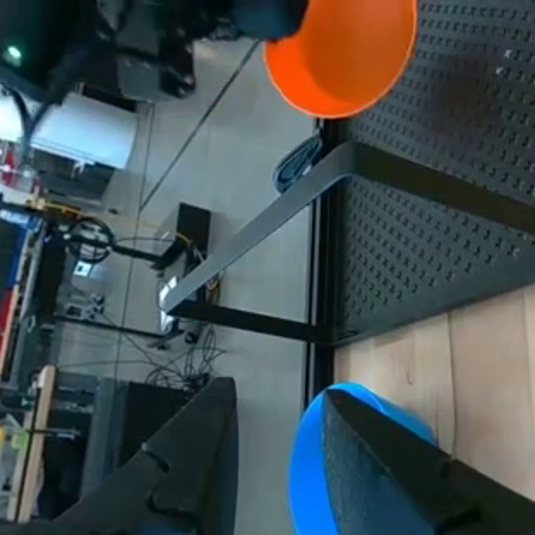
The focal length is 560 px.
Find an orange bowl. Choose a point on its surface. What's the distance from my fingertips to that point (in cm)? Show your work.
Where the fingertips would meet: at (282, 411), depth ~ 11.0 cm
Orange bowl: at (338, 62), depth ~ 43.6 cm
Ahead = object depth - fingertip depth = 43.6 - 11.0 = 32.6 cm
Right of the fingertips ~ 7.5 cm
Down from the fingertips ~ -21.7 cm
Total distance = sqrt(ahead**2 + right**2 + down**2) = sqrt(32.6**2 + 7.5**2 + (-21.7)**2) = 39.9 cm
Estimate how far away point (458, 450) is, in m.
0.332
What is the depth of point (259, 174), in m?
2.914
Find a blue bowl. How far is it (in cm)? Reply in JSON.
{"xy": [307, 494], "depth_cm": 40.3}
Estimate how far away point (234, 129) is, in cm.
340.4
